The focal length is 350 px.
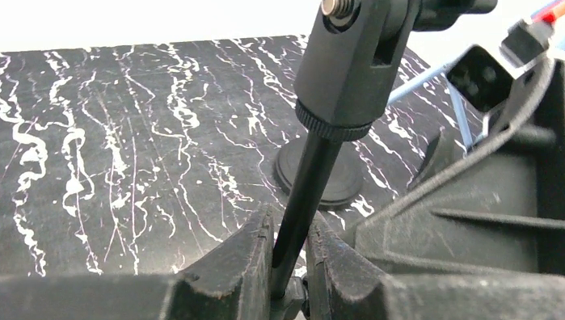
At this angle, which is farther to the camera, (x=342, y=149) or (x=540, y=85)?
(x=342, y=149)

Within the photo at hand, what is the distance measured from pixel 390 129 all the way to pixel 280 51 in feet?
0.80

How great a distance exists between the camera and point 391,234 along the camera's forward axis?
5.23 inches

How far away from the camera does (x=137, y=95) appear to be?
468mm

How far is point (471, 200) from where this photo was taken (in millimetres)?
139

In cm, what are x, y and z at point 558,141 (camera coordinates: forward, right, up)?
(13.7, 11.3, 0.7)

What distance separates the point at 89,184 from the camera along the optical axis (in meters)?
0.36

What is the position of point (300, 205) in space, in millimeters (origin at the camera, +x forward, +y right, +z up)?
(109, 6, -14)

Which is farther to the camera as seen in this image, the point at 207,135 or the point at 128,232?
the point at 207,135

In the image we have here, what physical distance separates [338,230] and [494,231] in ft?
0.84

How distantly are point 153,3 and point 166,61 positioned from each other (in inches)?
3.66

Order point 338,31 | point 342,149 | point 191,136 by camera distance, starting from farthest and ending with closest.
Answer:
point 342,149 → point 191,136 → point 338,31

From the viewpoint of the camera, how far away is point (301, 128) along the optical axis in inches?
19.52

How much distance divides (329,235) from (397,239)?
0.04m

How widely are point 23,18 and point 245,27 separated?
328 mm

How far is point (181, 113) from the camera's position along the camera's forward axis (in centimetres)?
46.1

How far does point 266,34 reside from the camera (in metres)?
0.67

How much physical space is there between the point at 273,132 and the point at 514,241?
36.4 cm

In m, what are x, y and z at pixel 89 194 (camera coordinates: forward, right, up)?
(0.350, -0.191, -0.034)

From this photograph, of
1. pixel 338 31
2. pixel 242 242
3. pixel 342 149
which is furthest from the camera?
pixel 342 149

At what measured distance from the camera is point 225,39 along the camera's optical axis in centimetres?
62.0

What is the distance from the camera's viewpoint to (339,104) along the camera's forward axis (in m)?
0.08
